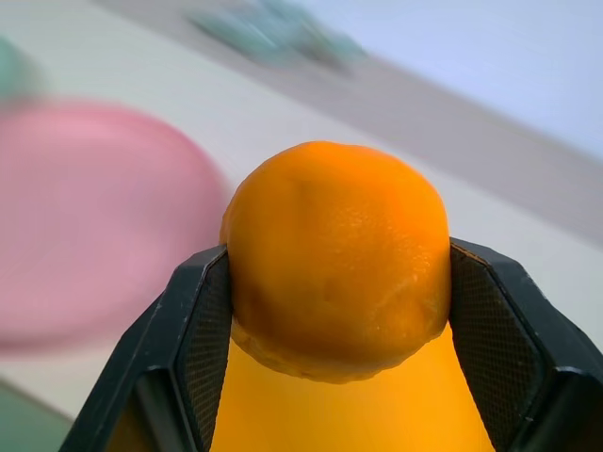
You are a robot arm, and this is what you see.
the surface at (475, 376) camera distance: 8 centimeters.
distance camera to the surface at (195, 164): 29 centimeters.
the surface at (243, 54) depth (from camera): 45 centimeters.
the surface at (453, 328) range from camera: 9 centimeters.
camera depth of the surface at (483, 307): 7 centimeters.
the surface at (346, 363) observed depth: 8 centimeters.
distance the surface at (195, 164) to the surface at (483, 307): 25 centimeters.
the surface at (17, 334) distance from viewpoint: 19 centimeters.
